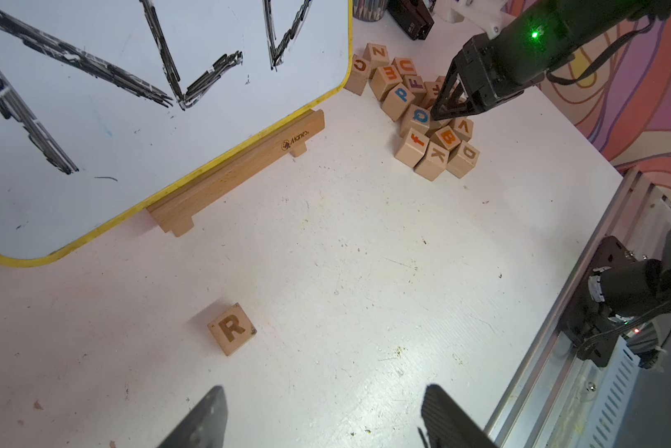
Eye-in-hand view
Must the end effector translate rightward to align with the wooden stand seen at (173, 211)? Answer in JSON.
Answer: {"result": false}
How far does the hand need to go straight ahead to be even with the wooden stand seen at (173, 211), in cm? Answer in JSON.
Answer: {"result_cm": 15.4}
